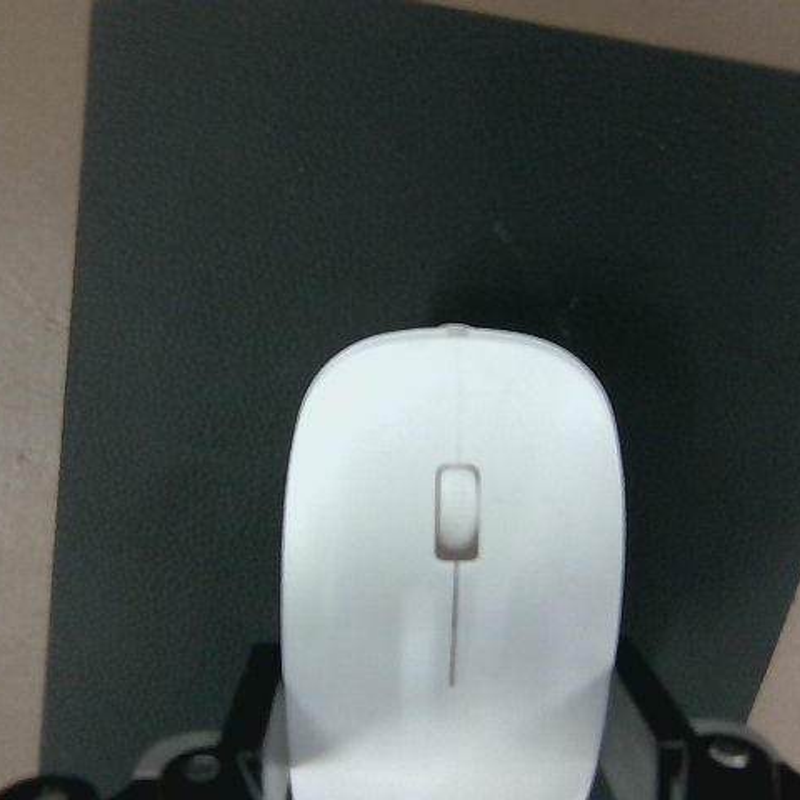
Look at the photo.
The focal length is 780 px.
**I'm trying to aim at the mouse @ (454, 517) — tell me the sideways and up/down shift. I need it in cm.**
0.1 cm right, 3.9 cm up

